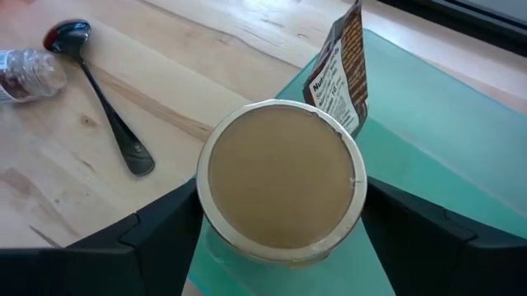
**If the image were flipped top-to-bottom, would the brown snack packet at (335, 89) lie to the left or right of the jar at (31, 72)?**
right

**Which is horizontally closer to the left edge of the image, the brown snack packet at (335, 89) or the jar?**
the jar

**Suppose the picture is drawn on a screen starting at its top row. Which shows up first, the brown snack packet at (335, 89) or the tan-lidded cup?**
the brown snack packet

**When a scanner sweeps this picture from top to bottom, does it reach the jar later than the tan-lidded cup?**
no

